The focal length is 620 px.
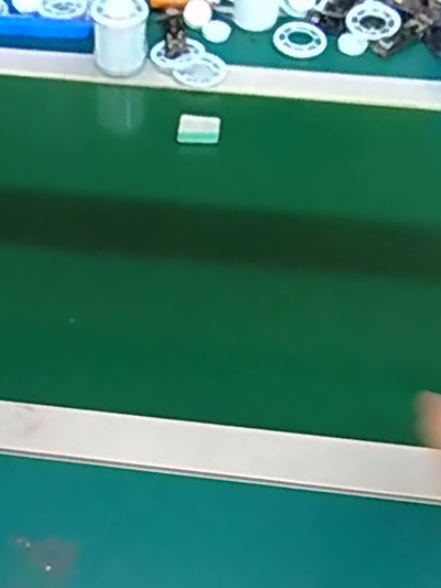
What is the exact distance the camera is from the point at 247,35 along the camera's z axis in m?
0.785

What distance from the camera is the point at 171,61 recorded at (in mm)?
729

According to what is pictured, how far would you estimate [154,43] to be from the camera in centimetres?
75.2

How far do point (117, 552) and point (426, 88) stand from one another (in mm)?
580

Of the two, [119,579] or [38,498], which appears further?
[38,498]

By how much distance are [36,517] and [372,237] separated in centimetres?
37.3

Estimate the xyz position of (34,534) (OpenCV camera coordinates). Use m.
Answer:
(-0.125, 0.162, 0.389)

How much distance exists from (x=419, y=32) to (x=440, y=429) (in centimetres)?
58.8

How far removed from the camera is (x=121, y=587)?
36.8cm

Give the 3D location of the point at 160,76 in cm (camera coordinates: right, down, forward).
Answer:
(-6.9, -22.6, 72.1)

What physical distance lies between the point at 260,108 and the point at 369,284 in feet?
0.713

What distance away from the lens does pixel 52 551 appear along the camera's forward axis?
1.257 feet

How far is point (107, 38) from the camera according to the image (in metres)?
0.694

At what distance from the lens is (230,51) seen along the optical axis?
0.769 m

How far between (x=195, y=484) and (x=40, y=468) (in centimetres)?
11.3

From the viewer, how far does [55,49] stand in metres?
0.737

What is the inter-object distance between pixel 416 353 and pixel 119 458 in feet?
0.967

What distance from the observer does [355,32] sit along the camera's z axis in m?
0.787

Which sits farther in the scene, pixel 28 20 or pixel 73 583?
pixel 28 20

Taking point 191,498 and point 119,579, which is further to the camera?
point 191,498

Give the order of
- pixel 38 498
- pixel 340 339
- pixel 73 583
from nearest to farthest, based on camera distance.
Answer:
1. pixel 73 583
2. pixel 38 498
3. pixel 340 339

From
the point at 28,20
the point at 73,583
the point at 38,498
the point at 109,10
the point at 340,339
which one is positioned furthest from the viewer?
the point at 28,20

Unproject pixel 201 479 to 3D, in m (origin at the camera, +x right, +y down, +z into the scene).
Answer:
(-0.013, 0.131, 0.426)
